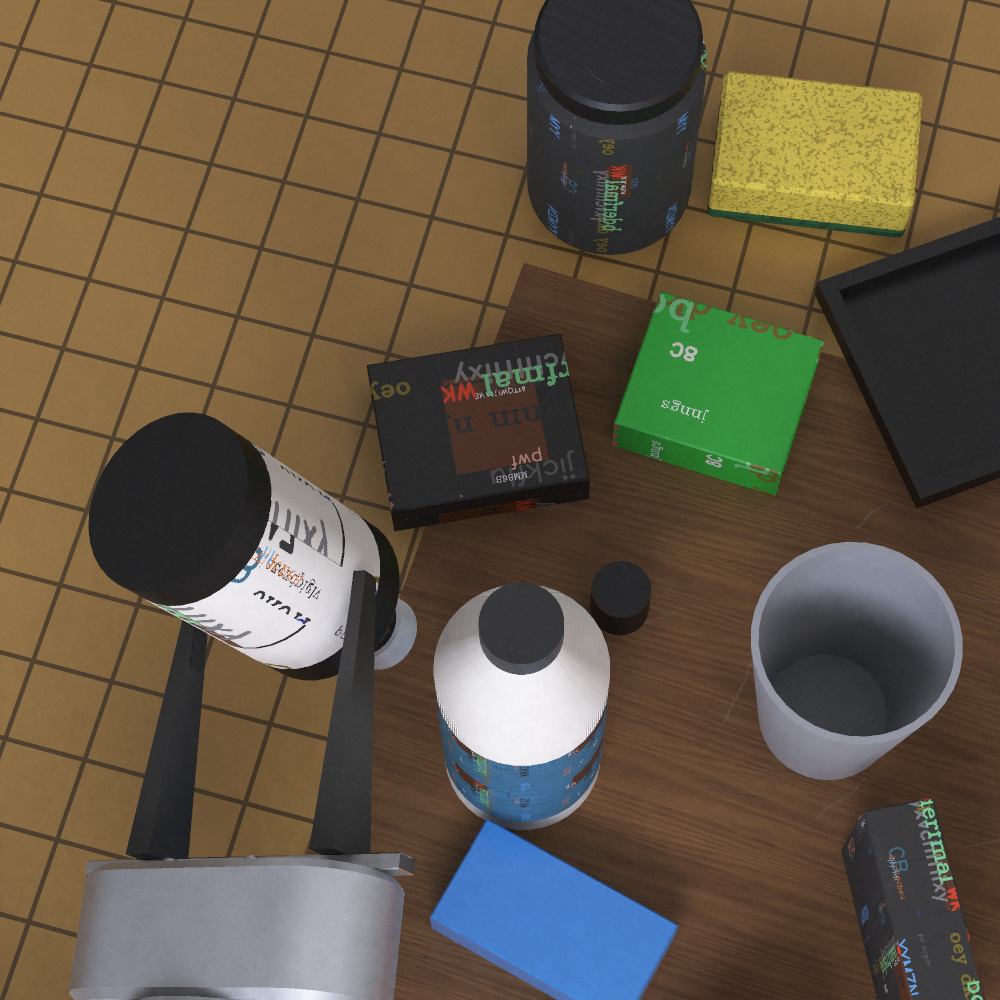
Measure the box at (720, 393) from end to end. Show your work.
Actual size ≈ 7.4 cm
Endpoints: (634, 367), (800, 418)
Size in the image = √((800 − 634)² + (418 − 367)²) = 174 px
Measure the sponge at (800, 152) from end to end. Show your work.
Actual size ≈ 8.9 cm
Endpoints: (715, 143), (916, 165)
Size in the image = √((916 − 715)² + (165 − 143)²) = 202 px
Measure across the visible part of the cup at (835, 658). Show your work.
Actual size ≈ 9.1 cm
Endpoints: (759, 717), (936, 581)
Size in the image = √((936 − 759)² + (717 − 581)²) = 223 px
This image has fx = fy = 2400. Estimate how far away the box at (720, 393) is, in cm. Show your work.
Depth = focal length × actual size ÷ size in the image = 2400 × 7.4 ÷ 174 = 102.1 cm
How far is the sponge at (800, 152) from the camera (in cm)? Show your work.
Depth = focal length × actual size ÷ size in the image = 2400 × 8.9 ÷ 202 = 105.7 cm
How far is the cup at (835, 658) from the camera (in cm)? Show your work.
Depth = focal length × actual size ÷ size in the image = 2400 × 9.1 ÷ 223 = 97.9 cm
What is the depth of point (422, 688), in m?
1.015
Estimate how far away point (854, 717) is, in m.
1.004
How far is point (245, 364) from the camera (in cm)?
106.9
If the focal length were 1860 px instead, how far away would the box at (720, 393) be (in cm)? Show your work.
Depth = focal length × actual size ÷ size in the image = 1860 × 7.4 ÷ 174 = 79.1 cm
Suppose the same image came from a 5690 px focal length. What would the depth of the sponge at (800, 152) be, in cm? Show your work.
Depth = focal length × actual size ÷ size in the image = 5690 × 8.9 ÷ 202 = 250.7 cm
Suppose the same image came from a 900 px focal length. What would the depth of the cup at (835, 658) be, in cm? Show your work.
Depth = focal length × actual size ÷ size in the image = 900 × 9.1 ÷ 223 = 36.7 cm
